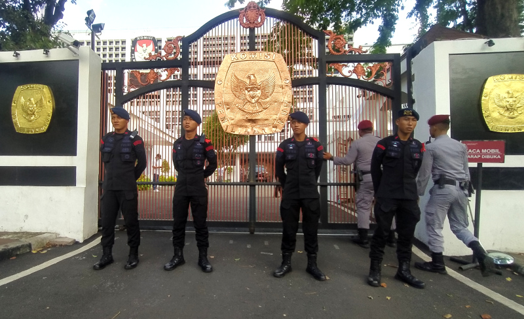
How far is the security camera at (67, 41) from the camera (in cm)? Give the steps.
Edges: (58, 34), (79, 47)
Actual size ~ 38.5 cm
Apparent size = sqrt((79 - 58)**2 + (47 - 34)**2) = 25 px
Focal length ~ 290 px
Distance from the camera = focal length * actual size / apparent size = 290 * 38.5 / 25 = 446.6 cm
